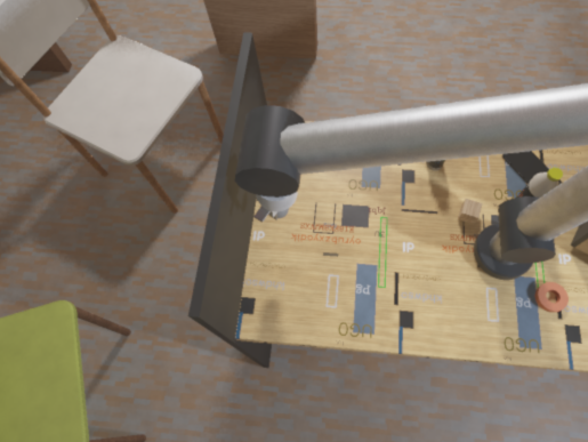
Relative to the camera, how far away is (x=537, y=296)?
1096 mm

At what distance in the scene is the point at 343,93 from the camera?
7.161ft

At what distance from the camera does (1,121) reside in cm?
225.4

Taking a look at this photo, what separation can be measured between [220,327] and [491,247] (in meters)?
0.652

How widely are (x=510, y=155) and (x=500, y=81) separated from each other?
43.02 inches

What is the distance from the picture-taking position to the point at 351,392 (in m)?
1.697

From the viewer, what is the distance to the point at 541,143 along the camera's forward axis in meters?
0.615

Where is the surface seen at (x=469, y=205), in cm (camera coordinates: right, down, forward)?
(44.1, -4.1, 116.0)

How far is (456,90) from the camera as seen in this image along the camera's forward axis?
2144mm

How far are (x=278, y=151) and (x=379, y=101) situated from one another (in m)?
1.552

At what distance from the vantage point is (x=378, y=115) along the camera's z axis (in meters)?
0.691

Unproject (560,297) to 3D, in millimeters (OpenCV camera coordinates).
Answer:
(624, 178, 1086)

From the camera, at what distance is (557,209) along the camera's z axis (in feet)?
2.786

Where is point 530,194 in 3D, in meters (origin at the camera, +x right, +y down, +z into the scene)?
(0.561, -0.063, 1.094)

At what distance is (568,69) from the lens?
2.146m
